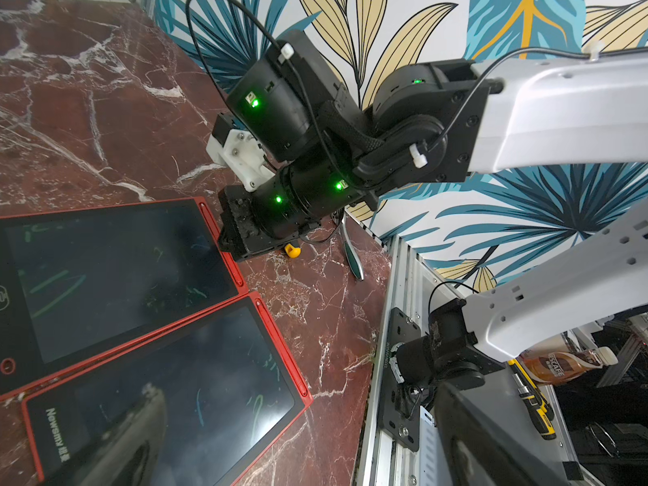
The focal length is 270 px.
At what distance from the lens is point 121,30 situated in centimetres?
43.1

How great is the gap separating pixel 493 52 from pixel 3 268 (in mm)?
661

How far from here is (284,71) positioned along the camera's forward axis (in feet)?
0.596

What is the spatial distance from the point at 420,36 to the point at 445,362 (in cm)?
47.4

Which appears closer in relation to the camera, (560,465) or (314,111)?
(314,111)

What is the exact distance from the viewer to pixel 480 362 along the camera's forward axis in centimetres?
34.7

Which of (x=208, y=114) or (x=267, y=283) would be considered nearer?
(x=267, y=283)

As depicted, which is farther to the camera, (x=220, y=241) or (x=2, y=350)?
(x=220, y=241)

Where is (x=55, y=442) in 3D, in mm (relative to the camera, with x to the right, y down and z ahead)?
(-194, 134, 179)

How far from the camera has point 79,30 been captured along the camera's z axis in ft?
1.228

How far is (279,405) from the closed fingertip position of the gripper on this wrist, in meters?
0.239

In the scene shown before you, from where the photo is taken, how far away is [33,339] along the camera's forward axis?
0.195 metres

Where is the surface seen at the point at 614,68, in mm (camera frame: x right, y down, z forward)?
(167, -94, 173)

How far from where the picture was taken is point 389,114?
183 mm

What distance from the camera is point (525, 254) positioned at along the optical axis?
634mm

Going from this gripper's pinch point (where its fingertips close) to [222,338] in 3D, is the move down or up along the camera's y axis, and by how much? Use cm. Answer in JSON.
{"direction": "down", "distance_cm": 4.9}

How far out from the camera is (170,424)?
22.8 cm

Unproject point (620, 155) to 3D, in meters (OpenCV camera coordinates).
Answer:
(0.186, -0.052, 0.190)

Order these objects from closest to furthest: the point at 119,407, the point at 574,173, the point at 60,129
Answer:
1. the point at 119,407
2. the point at 60,129
3. the point at 574,173

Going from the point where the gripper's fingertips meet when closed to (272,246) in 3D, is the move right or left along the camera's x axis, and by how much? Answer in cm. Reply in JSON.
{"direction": "left", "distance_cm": 4.6}

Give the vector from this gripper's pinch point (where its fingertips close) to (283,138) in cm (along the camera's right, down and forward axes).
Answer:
(-2.2, -12.3, 10.5)

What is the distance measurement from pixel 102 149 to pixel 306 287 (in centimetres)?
31.6

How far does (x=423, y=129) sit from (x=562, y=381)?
77.3 cm

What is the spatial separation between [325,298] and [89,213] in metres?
0.316

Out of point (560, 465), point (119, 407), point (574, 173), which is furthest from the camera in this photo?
point (560, 465)

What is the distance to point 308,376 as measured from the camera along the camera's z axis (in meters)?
0.344

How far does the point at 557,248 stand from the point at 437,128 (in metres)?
0.602
